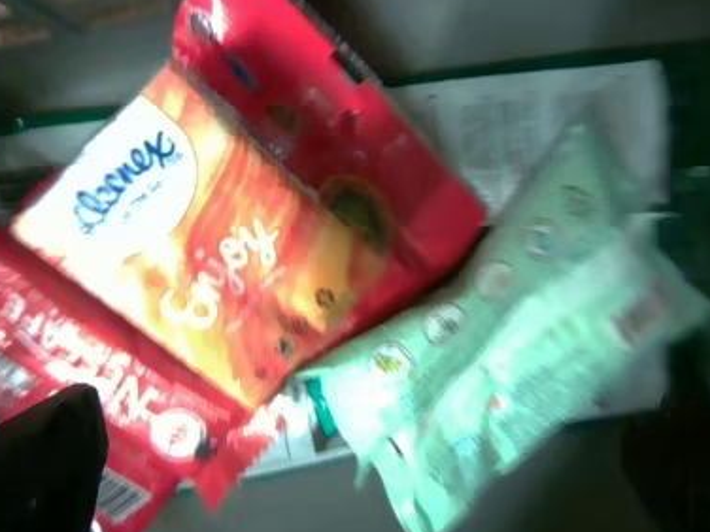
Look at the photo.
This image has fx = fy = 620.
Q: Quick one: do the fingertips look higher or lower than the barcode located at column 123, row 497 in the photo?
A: In the photo, the fingertips appear higher than the barcode located at column 123, row 497.
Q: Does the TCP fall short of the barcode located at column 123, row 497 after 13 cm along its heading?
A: no
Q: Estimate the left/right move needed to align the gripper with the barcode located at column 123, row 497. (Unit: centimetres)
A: Close to 7.7 cm left.
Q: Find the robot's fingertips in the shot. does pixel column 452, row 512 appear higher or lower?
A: Pixel column 452, row 512 is lower in the shot.
